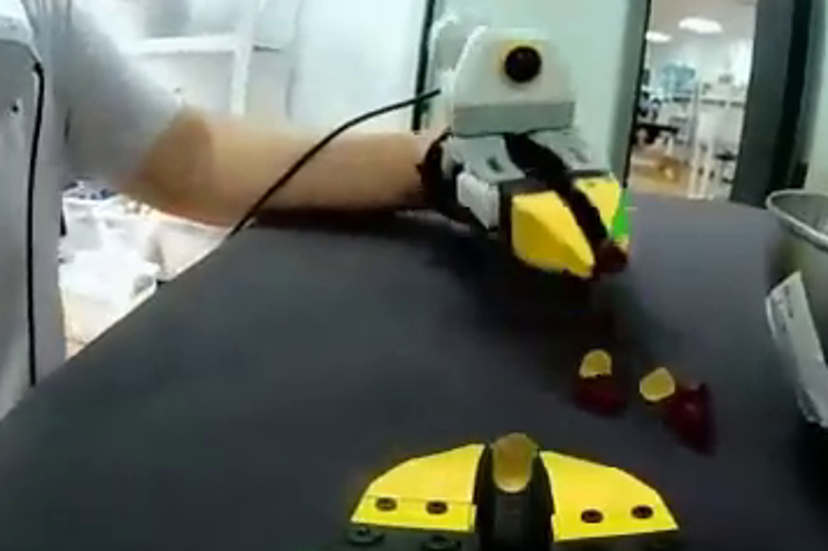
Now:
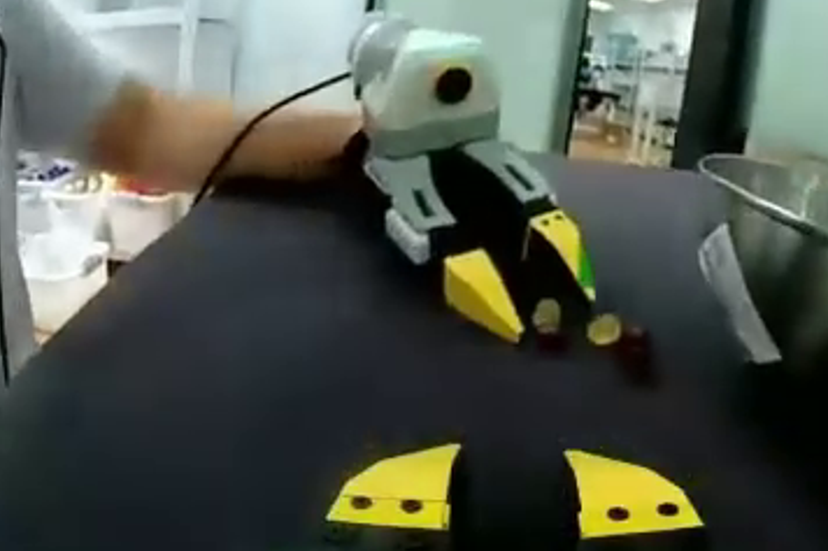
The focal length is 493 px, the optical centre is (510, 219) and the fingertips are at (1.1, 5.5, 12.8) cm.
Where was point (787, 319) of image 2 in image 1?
out of view
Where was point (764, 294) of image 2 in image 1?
out of view
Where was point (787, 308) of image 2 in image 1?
out of view
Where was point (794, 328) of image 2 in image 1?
out of view
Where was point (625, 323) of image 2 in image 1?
[680, 378]
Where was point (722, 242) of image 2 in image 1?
[794, 292]
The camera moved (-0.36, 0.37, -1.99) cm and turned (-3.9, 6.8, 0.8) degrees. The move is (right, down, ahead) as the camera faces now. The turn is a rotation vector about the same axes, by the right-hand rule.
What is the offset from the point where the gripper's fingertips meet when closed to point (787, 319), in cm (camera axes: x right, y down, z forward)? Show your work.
Match in image 1: out of view, so can't triangulate
Estimated depth ≈ 13.6 cm
Right of the camera ≈ 8.8 cm
Down from the camera ≈ 3.2 cm
From the fingertips = (right, down, depth) - fingertips = (8.8, 3.2, 13.6) - (1.1, 5.5, 12.8) = (7.7, -2.3, 0.8) cm
Between the fingers? no
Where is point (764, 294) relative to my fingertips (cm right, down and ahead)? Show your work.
Match in image 1: out of view, so can't triangulate
Estimated depth ≈ 14.3 cm
Right of the camera ≈ 8.2 cm
Down from the camera ≈ 2.4 cm
From the fingertips = (right, down, depth) - fingertips = (8.2, 2.4, 14.3) - (1.1, 5.5, 12.8) = (7.1, -3.1, 1.5) cm
Between the fingers? no
